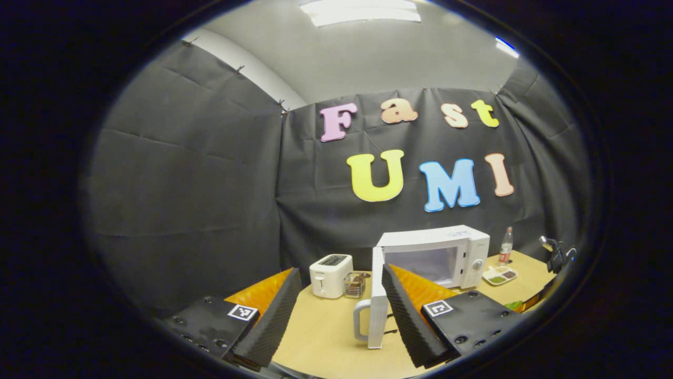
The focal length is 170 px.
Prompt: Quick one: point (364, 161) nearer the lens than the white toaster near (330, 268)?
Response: no

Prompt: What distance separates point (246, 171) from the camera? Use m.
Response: 0.875 m

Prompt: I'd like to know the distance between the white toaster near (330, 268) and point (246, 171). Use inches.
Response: 29.4 in

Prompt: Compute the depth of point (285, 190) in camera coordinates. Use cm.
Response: 110.4 cm

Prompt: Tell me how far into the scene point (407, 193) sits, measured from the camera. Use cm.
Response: 89.7 cm

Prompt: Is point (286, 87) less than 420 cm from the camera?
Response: yes

